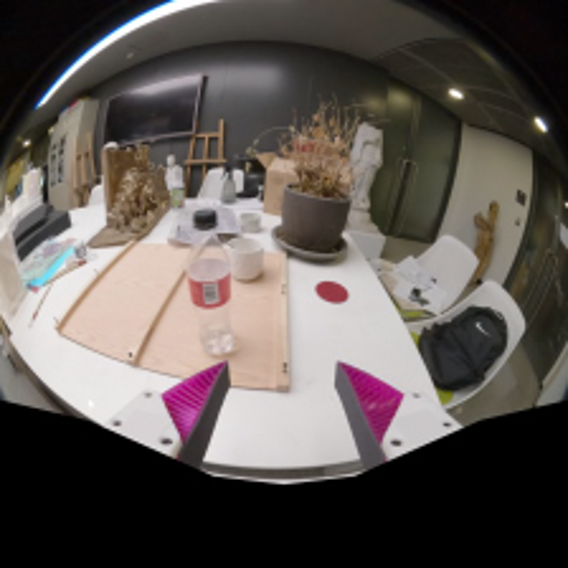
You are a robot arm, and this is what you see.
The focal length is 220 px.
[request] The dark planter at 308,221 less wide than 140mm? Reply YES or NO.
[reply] NO
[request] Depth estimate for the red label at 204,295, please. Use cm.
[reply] 28.5cm
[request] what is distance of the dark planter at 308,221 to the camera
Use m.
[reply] 0.626m
